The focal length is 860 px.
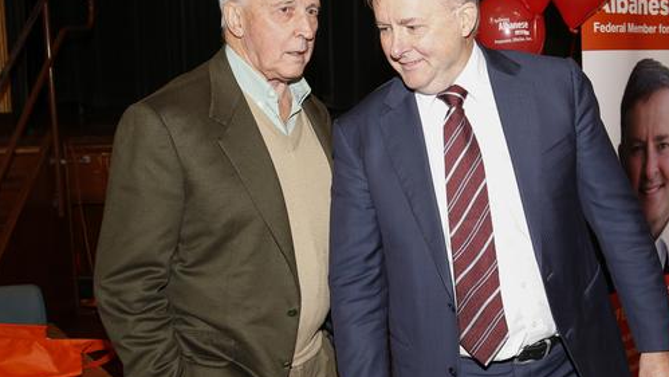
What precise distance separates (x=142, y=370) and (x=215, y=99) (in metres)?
0.57

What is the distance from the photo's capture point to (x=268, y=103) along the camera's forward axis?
74.1 inches

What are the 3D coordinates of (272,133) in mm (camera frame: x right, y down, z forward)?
(-135, -121, 1886)

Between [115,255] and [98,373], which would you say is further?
[98,373]

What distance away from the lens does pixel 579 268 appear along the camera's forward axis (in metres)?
1.78

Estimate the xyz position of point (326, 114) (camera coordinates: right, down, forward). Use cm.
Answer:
(-2, -18, 211)

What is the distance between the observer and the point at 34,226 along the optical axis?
17.0 ft

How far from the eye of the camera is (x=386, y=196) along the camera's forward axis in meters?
1.75

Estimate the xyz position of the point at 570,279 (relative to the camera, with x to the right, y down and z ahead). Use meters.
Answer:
(0.48, 0.19, 1.74)

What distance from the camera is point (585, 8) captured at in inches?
110

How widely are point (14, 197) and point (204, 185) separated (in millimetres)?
4016

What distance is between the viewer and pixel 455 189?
67.8 inches

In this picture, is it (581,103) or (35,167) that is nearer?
(581,103)

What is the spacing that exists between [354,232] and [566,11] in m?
1.45

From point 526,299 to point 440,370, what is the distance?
23 centimetres

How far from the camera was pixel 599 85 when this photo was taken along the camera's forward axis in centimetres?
293

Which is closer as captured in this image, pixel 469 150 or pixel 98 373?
pixel 469 150

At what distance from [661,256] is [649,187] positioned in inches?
12.1

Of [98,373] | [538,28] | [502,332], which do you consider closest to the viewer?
[502,332]

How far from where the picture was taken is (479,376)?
1.75 metres

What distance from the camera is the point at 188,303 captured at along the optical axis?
181 cm

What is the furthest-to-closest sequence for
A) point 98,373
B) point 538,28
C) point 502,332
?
point 538,28, point 98,373, point 502,332

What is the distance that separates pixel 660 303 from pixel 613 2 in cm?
143
